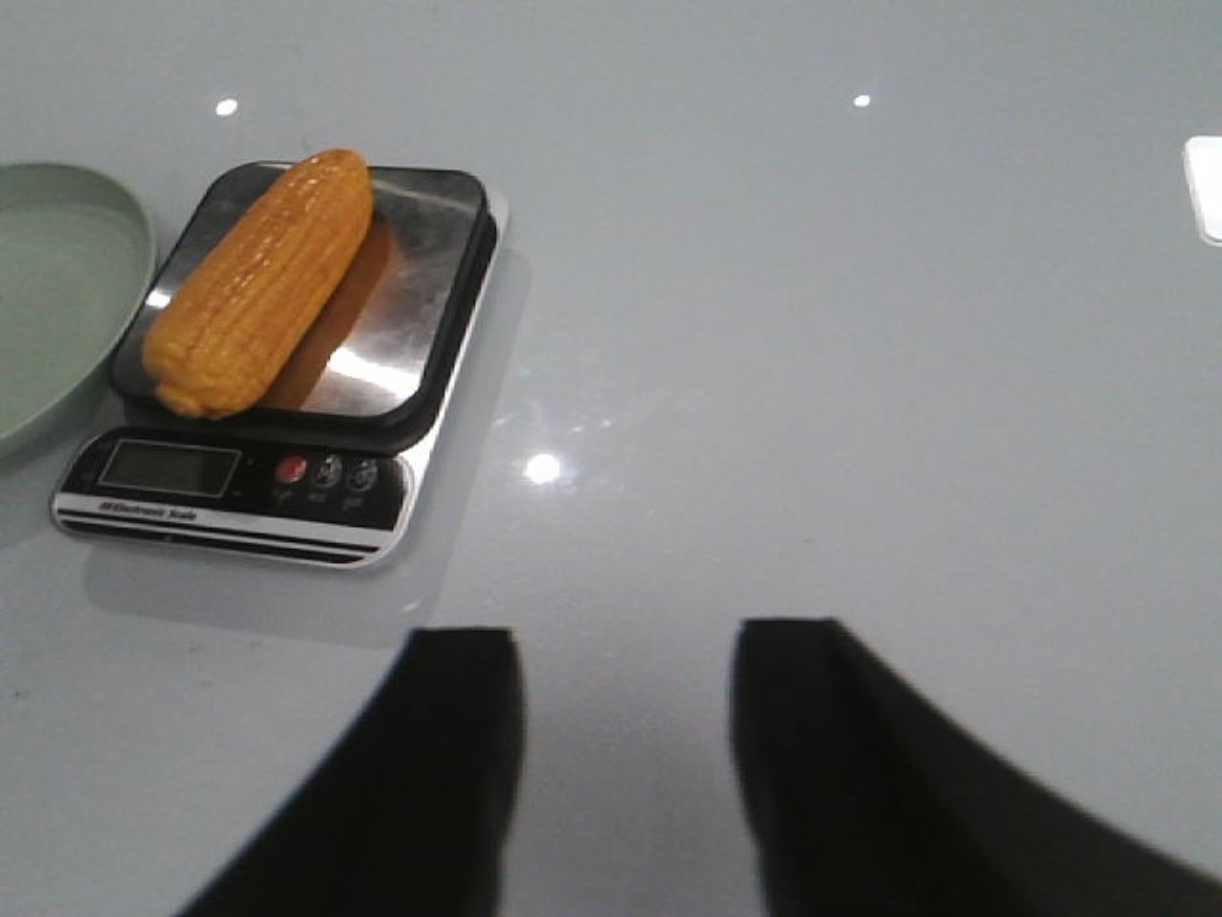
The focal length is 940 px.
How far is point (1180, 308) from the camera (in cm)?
39.0
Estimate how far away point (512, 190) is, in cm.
47.7
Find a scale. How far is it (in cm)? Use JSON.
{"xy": [308, 478], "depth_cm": 36.0}
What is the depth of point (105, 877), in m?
0.31
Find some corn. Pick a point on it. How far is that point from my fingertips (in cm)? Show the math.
Where the fingertips would meet: pixel (629, 694), depth ≈ 11.7 cm
Corn: pixel (218, 344), depth ≈ 33.7 cm
Forward = object depth − fingertip depth = 33.7 − 11.7 = 22.0 cm
Right of the fingertips ≈ -14.1 cm
Down from the fingertips ≈ -6.5 cm
Straight-line distance = √(forward² + right² + down²) = √(22.0² + (-14.1)² + (-6.5)²) = 26.9 cm
